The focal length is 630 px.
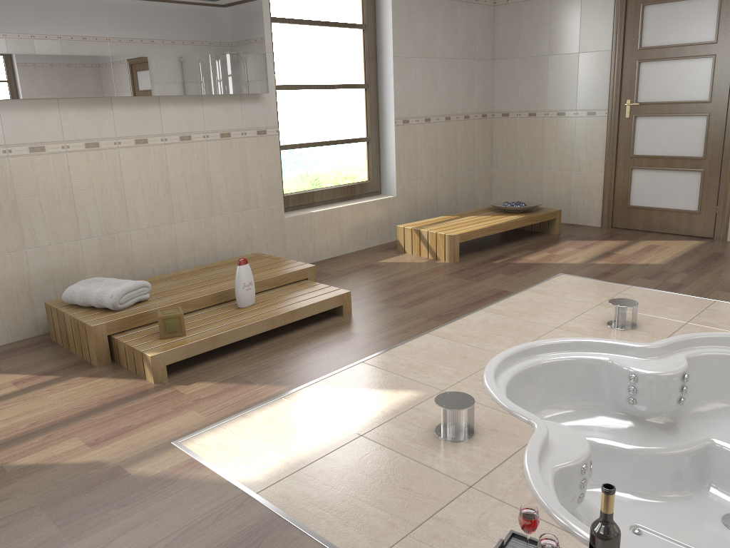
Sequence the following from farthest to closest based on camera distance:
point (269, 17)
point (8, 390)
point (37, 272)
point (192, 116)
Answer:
point (269, 17) → point (192, 116) → point (37, 272) → point (8, 390)

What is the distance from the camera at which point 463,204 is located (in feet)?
20.9

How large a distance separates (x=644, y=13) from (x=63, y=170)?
4.69m

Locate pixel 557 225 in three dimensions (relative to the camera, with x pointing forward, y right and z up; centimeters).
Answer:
(568, 173, 44)

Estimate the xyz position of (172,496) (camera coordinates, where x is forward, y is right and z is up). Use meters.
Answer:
(2.07, -0.63, -0.73)

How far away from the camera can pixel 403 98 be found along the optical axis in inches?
216

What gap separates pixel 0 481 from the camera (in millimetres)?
2189

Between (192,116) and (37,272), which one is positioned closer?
(37,272)

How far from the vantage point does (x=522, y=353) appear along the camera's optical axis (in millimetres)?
3122

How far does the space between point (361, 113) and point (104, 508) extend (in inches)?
161

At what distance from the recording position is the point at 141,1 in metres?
3.65

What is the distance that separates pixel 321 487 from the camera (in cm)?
208

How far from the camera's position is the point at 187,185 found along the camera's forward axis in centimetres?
414

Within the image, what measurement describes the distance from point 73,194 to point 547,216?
3.80 m

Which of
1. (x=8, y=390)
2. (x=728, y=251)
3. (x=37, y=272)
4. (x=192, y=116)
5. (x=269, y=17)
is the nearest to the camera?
(x=8, y=390)

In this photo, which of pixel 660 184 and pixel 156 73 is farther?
pixel 660 184

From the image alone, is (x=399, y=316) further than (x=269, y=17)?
No

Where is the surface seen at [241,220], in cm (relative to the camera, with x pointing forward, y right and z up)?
(449, -88, 38)

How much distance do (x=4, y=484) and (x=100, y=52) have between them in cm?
240

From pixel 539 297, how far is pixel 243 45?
8.29 ft

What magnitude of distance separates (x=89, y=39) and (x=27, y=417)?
81.4 inches

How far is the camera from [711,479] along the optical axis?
3.03 meters

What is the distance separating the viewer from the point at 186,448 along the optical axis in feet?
7.70
